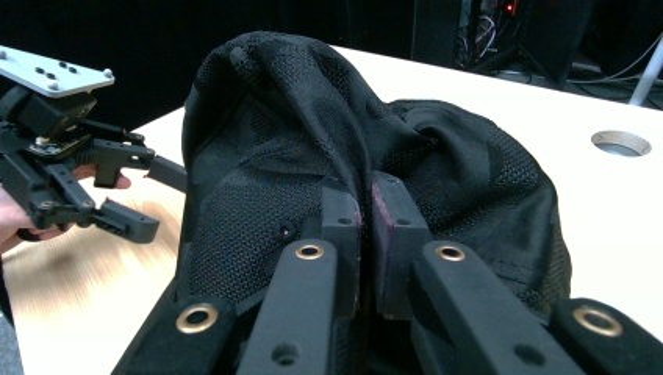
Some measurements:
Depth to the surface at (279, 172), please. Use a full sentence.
The distance between the lens and the surface at (279, 172) is 105mm.
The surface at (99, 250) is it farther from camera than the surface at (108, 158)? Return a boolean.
true
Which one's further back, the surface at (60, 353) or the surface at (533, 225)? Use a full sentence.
In this photo, of the surface at (60, 353) and the surface at (533, 225), the more distant one is the surface at (60, 353).
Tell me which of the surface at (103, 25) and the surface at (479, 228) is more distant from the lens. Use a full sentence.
Out of the surface at (103, 25) and the surface at (479, 228), the one further from the camera is the surface at (103, 25).
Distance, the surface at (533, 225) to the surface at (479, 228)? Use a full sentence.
The surface at (533, 225) and the surface at (479, 228) sit about 15mm from each other.
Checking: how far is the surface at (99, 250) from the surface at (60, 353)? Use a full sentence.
In the real scene, the surface at (99, 250) and the surface at (60, 353) are separated by 105mm, point to point.
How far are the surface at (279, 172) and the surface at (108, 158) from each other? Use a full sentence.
Measured in 3D, the distance from the surface at (279, 172) to the surface at (108, 158) is 249mm.
